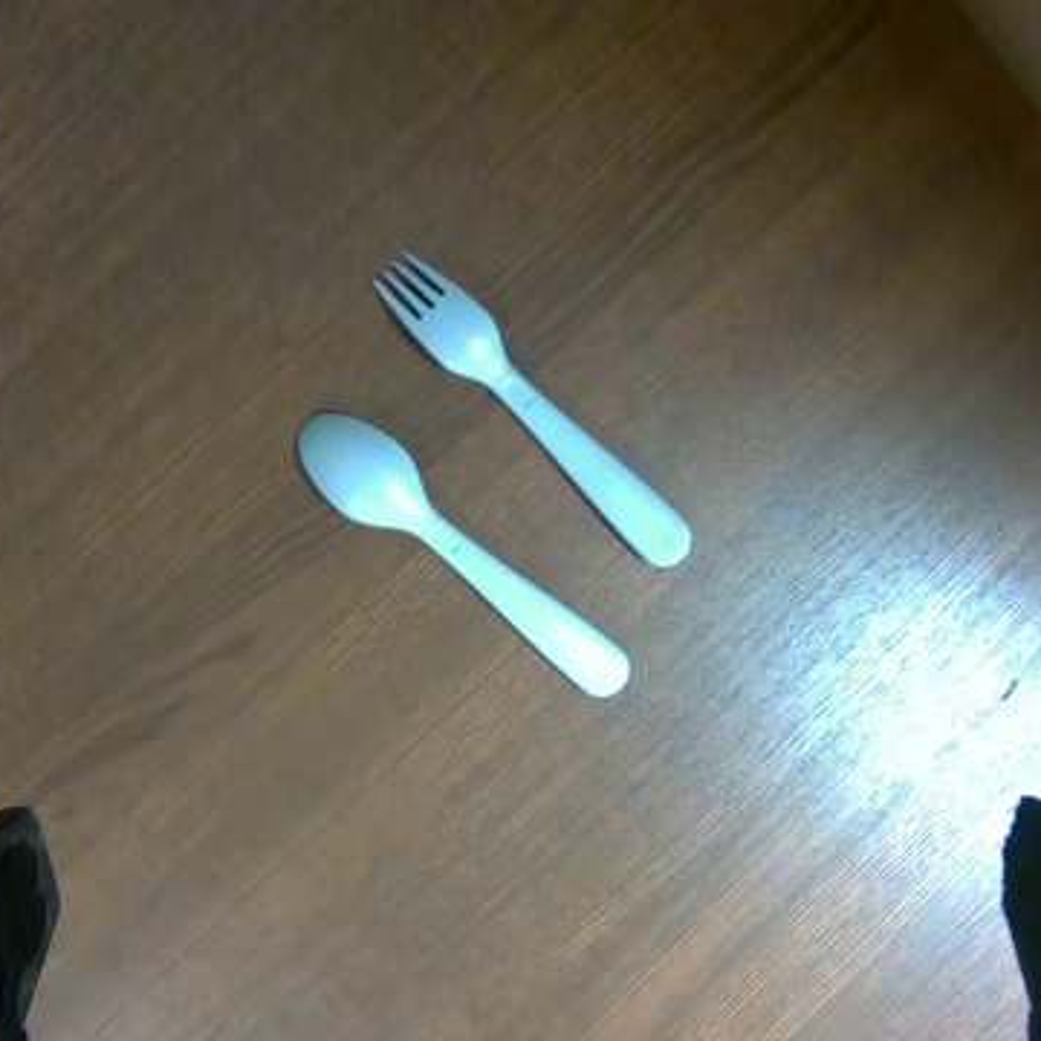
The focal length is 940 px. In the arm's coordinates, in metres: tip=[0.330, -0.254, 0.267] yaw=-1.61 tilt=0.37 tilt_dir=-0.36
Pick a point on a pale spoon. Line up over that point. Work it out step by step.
Pale spoon: pixel (458, 550)
Spot straight below the gripper: (420, 554)
Offset right in the image ~ 0.015 m
Offset up in the image ~ 0.002 m
Image right, in the arm's axes = (cos(yaw), sin(yaw)) = (cos(-1.61), sin(-1.61)) = (-0.039, -0.999)
Image up, in the arm's axes = (-sin(yaw), cos(yaw)) = (0.999, -0.039)
Move = offset right * image right + offset up * image up = 0.015 * (-0.039, -0.999) + 0.002 * (0.999, -0.039) = (0.001, -0.015) m
New position = tip + move = (0.330, -0.254) + (0.001, -0.015) = (0.331, -0.269) m
Length of the move = sqrt(0.001**2 + (-0.015)**2) = 0.015 m
Already lined up (within 0.02 m)? 0.015 < 0.02, so yes
